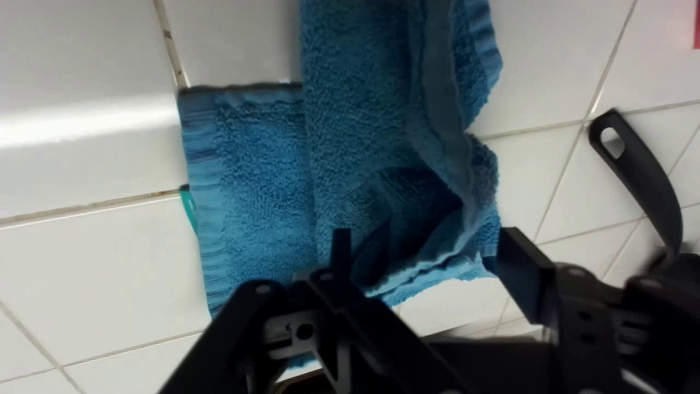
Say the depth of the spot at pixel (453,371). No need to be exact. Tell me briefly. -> Maybe 8 centimeters.
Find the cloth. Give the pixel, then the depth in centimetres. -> (254,191), 19 centimeters
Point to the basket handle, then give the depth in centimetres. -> I don't see any basket handle in this image.
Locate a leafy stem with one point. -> This photo doesn't show any leafy stem.
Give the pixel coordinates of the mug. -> I don't see any mug in this image.
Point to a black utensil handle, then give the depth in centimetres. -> (642,178), 26 centimeters
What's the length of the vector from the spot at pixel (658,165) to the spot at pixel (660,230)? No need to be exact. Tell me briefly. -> They're about 6 centimeters apart.
